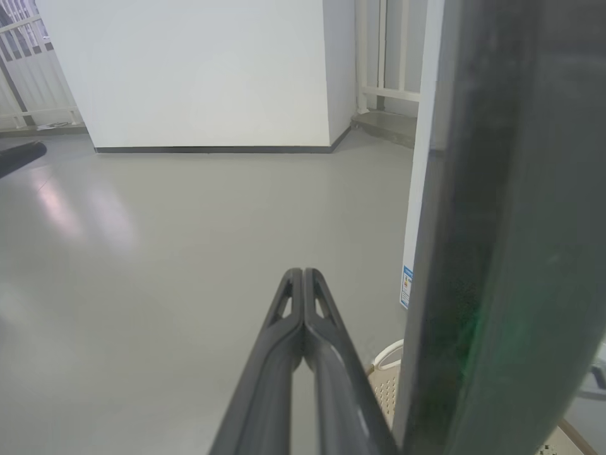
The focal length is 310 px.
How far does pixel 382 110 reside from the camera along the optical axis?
192.3 centimetres

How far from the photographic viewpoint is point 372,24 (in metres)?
1.752

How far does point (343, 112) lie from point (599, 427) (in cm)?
158.8

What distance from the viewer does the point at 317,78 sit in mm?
1458

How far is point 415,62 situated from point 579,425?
1583mm

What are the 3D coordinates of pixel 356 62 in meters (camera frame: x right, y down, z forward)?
(0.298, -0.936, 1.840)

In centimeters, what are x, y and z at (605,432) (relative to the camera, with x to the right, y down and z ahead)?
(36.9, 24.8, 34.9)

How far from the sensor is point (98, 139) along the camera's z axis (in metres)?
1.814

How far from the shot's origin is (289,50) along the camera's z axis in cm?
138.4

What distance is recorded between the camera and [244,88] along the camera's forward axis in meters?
1.462

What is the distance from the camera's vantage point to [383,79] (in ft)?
5.923

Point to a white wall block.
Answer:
(193,76)

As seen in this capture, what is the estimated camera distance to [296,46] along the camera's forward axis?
140.4cm
